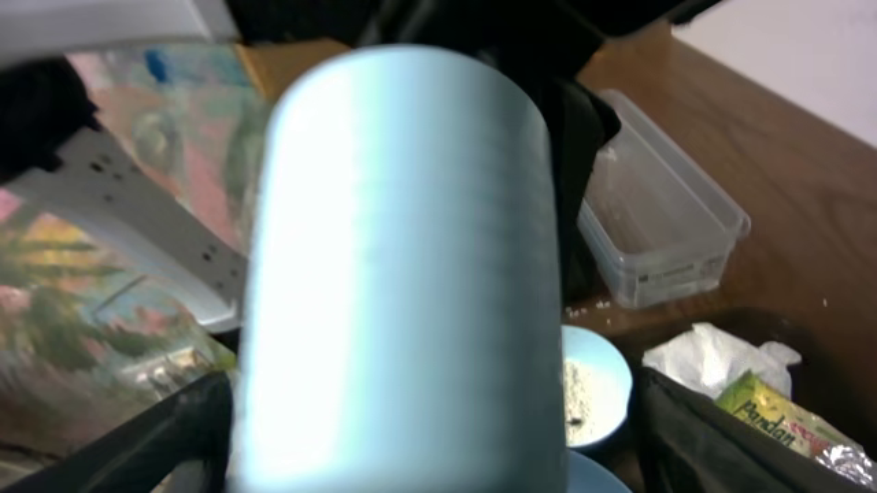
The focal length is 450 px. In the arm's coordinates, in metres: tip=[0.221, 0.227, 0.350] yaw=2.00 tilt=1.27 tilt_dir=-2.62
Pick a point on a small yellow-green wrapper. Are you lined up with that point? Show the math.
Small yellow-green wrapper: at (779, 419)
Where the gripper would land if lowered straight down: (433, 407)
Gap right in the picture ≈ 0.201 m
Gap up in the picture ≈ 0.128 m (measured parallel to the ground, though from here the point appears below the landing spot)
Picture right, in the arm's axes = (cos(yaw), sin(yaw)) = (cos(2.00), sin(2.00)) = (-0.416, 0.909)
Picture up, in the arm's axes = (-sin(yaw), cos(yaw)) = (-0.909, -0.416)
Move = gap right × picture right + gap up × picture up = 0.201 × (-0.416, 0.909) + 0.128 × (-0.909, -0.416) = (-0.200, 0.129) m
Goal = tip + move = (0.221, 0.227) + (-0.200, 0.129) = (0.021, 0.356) m
Length of the move = √((-0.200)² + 0.129²) = 0.238 m
Lined up (within 0.02 m)? 0.238 ≥ 0.02, so no
